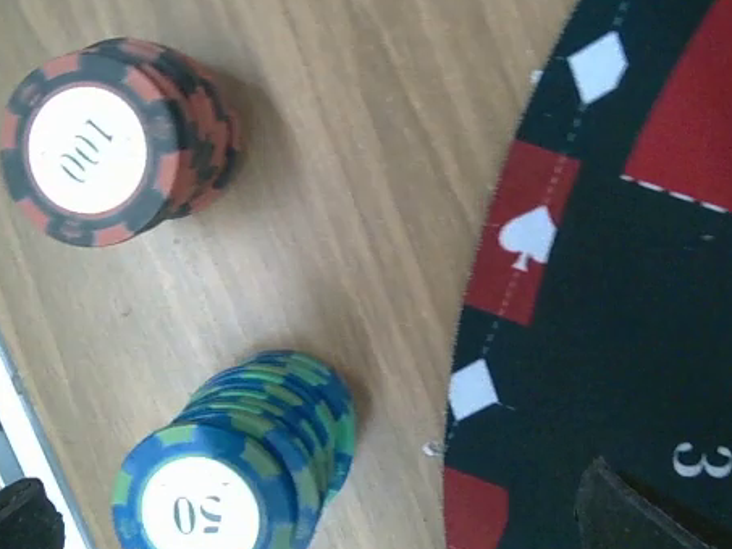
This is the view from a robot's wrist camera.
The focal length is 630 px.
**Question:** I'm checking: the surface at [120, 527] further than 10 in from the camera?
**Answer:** nope

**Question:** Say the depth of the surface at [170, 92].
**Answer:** 5.1 in

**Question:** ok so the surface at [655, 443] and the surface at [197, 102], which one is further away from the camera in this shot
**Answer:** the surface at [655, 443]

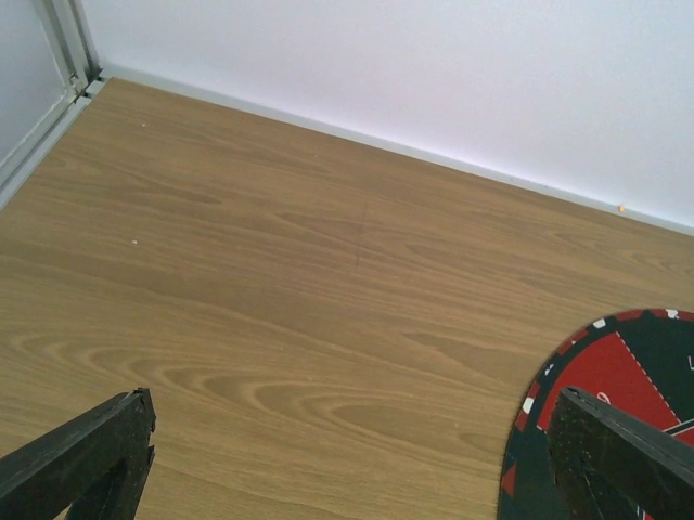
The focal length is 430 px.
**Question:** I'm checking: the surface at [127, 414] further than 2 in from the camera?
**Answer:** yep

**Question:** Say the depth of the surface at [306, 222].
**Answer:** 15.5 in

